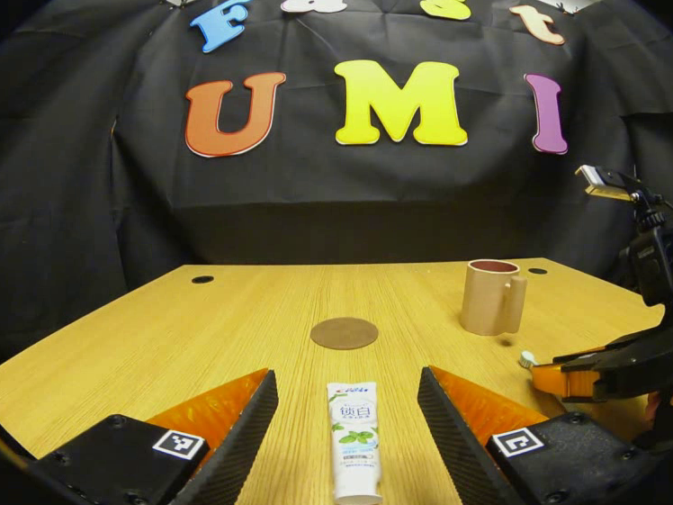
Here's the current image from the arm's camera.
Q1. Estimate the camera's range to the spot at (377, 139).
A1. Approximately 67.9 centimeters.

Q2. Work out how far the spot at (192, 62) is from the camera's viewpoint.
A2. Approximately 62.7 centimeters.

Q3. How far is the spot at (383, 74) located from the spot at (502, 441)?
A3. Approximately 85.0 centimeters.

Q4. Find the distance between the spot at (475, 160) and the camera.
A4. Approximately 67.1 centimeters.

